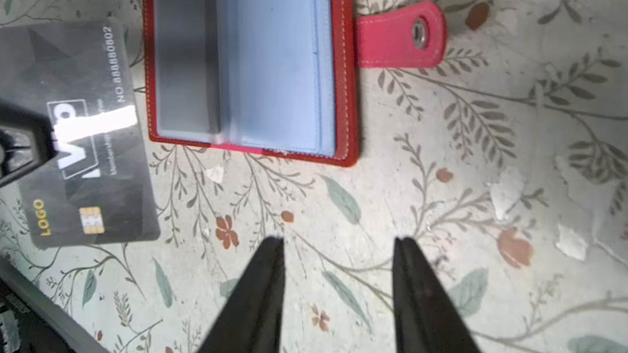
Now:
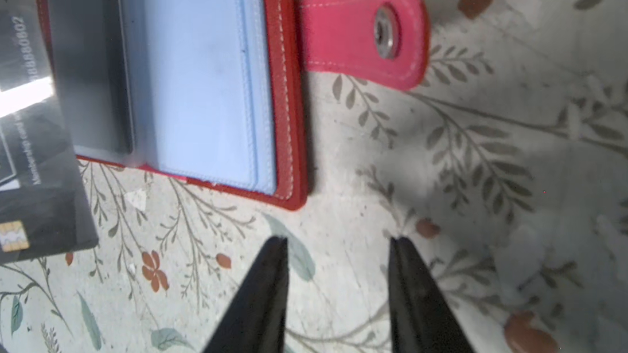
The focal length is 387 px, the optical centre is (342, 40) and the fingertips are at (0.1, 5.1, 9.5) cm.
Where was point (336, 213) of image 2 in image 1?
[379, 170]
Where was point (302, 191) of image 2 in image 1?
[354, 154]
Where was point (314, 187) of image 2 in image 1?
[362, 152]
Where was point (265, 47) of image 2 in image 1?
[331, 50]
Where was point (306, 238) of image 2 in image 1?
[355, 191]
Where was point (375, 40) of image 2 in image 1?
[413, 38]
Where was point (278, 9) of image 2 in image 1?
[342, 24]
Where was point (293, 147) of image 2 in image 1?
[349, 121]
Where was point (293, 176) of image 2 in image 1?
[349, 142]
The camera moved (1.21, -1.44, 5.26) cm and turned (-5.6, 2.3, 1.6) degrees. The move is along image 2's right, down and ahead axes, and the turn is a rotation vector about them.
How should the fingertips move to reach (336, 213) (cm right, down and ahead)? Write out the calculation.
Match in image 1: (379, 170)
Lens distortion: small
Without the rotation = (379, 170) rotated by (5.6, -2.3, -1.6) degrees = (366, 128)
Shift in y = 128 - 213 = -85 px
Pixels from centre = 128 - 40 = 88 px
Depth = (focal length · move down - pixels from centre · move ahead) / shift = (387 · (-1.44) - 88 · 5.26) / (-85) = (-557.28 - 462.88) / (-85) = -1020.16 / (-85) = 12.0 cm
Right of the camera ≈ -0.2 cm
Down from the camera ≈ 5.0 cm
Offset = (right, down, depth) - fingertips = (-0.2, 5.0, 12.0) - (0.1, 5.1, 9.5) = (-0.3, -0.1, 2.5) cm
Is that point where the fingertips would close? no
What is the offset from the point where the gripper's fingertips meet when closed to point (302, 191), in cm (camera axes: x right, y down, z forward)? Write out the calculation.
Match in image 1: (354, 154)
Lens distortion: small
Without the rotation = (354, 154) rotated by (5.6, -2.3, -1.6) degrees = (341, 114)
Shift in y = 114 - 191 = -77 px
Pixels from centre = 114 - 40 = 74 px
Depth = (focal length · move down - pixels from centre · move ahead) / shift = (387 · (-1.44) - 74 · 5.26) / (-77) = (-557.28 - 389.24) / (-77) = -946.52 / (-77) = 12.3 cm
Right of the camera ≈ -1.3 cm
Down from the camera ≈ 4.5 cm
Offset = (right, down, depth) - fingertips = (-1.3, 4.5, 12.3) - (0.1, 5.1, 9.5) = (-1.4, -0.6, 2.8) cm
Is that point where the fingertips would close? no
